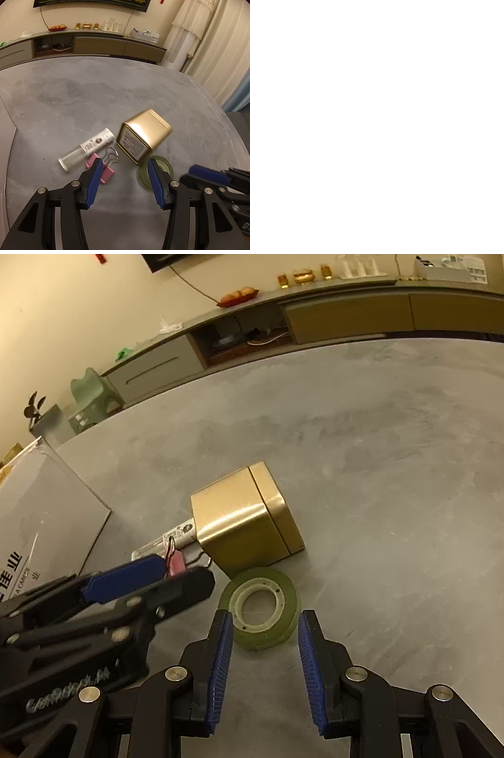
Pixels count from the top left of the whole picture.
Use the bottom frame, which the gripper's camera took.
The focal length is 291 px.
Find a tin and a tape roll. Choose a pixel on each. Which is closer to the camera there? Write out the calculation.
Tin: pixel (242, 519), depth ≈ 15.1 cm
Tape roll: pixel (261, 606), depth ≈ 17.1 cm
Depths: 15.1 < 17.1
Closer: tin
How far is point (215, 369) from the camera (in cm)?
130.5
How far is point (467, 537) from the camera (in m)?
0.14
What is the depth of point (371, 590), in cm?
15.3
